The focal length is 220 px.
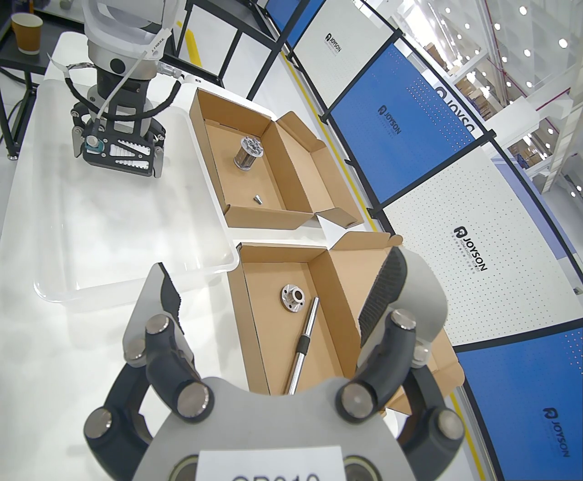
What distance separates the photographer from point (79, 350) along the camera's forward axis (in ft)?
0.746

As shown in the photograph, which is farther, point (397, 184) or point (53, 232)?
point (397, 184)

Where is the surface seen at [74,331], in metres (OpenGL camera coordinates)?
(-0.231, -0.104, -0.232)

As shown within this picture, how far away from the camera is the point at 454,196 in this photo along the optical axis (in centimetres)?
180.0

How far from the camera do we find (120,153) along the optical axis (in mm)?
245

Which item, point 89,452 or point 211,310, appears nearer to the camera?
point 89,452

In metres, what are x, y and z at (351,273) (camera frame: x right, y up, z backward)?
(0.136, -0.077, -0.450)

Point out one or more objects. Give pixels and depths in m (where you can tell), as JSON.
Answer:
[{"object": "blue panels", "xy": [401, 114], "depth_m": 2.075}, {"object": "ceiling lamps", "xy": [523, 10]}]

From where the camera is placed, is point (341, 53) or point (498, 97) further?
point (498, 97)

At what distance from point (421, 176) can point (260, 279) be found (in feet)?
7.114

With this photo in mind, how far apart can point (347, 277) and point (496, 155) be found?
2138mm

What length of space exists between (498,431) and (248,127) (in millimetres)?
2499

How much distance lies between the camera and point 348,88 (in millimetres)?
2402

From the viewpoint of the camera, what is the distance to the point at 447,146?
6.061ft

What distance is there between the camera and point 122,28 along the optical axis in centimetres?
21.8

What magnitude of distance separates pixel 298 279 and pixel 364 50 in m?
2.694

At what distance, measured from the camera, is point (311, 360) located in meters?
0.378

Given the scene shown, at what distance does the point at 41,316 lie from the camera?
219 mm
